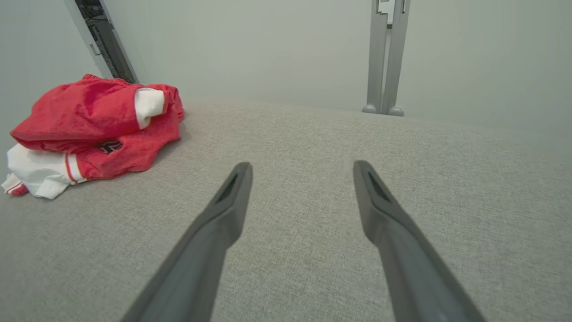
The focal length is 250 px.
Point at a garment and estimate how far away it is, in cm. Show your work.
Location: (93, 128)
Opposite edges: (72, 82), (102, 179)
Span in pixels = sqrt((102 - 72)^2 + (179 - 82)^2) = 102 px
Actual span ≈ 13.3 cm
Depth = focal length * actual span / span in pixels = 250 * 13.3 / 102 = 32.6 cm
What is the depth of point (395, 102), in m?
0.663
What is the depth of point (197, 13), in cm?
76.4
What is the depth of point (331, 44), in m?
0.649
